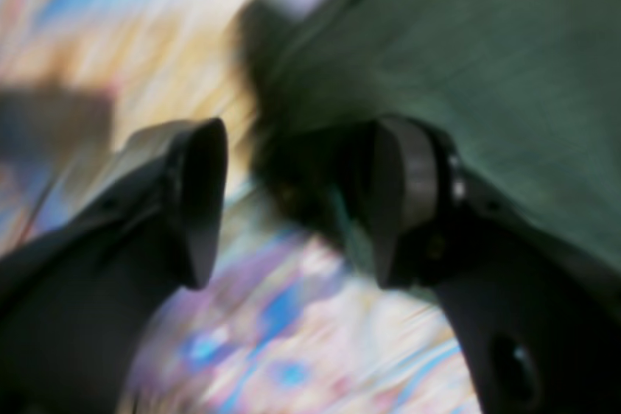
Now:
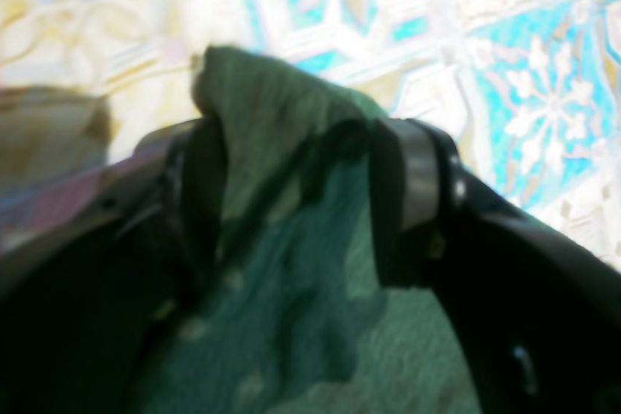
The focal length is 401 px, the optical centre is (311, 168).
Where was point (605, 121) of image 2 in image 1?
out of view
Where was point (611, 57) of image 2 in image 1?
out of view
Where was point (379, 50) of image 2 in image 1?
out of view
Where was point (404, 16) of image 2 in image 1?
out of view
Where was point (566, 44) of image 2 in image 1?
out of view
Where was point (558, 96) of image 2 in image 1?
out of view
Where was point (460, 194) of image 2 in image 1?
on the gripper
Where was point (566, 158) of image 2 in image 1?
out of view
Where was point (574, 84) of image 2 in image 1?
out of view
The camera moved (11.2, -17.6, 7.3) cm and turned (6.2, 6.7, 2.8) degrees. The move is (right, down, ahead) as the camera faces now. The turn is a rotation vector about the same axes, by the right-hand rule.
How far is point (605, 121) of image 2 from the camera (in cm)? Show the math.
Match in image 1: out of view, so can't triangulate
Depth by eye ≈ 20.6 cm
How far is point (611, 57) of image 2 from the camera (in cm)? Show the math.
Match in image 1: out of view, so can't triangulate
Depth by eye ≈ 20.4 cm
